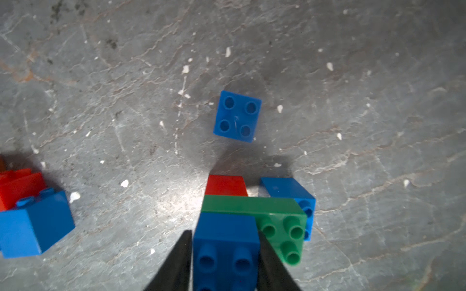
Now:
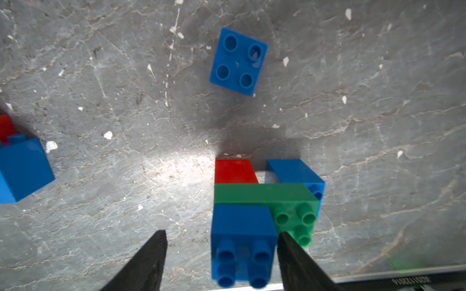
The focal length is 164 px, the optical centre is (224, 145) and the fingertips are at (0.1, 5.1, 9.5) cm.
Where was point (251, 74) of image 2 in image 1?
[249, 125]
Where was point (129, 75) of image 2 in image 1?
[144, 131]
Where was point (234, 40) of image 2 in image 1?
[232, 100]
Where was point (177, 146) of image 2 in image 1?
[187, 190]
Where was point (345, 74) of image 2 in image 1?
[336, 114]
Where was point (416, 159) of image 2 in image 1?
[425, 187]
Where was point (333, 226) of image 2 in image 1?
[351, 262]
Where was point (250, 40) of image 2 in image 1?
[246, 98]
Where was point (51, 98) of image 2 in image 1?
[78, 155]
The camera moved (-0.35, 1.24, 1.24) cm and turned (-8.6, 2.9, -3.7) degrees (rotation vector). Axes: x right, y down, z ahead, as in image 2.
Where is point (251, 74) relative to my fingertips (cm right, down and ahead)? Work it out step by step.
Match in image 1: (249, 125)
Lens distortion: small, but non-square pixels can throw off triangulation
Depth by eye ≈ 10.9 cm
Right of the camera ≈ 1.8 cm
Down from the camera ≈ -4.5 cm
Offset = (right, down, depth) - fingertips = (1.8, -4.5, 10.9) - (0.1, 5.1, 9.5) = (1.7, -9.6, 1.4) cm
Would the fingertips close on that exact spot? no
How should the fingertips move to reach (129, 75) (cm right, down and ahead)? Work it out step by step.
Match in image 1: (144, 131)
Lens distortion: small, but non-square pixels can throw off triangulation
Depth by eye ≈ 12.5 cm
Right of the camera ≈ -7.2 cm
Down from the camera ≈ -5.0 cm
Offset = (right, down, depth) - fingertips = (-7.2, -5.0, 12.5) - (0.1, 5.1, 9.5) = (-7.3, -10.1, 3.0) cm
Would the fingertips close on that exact spot? no
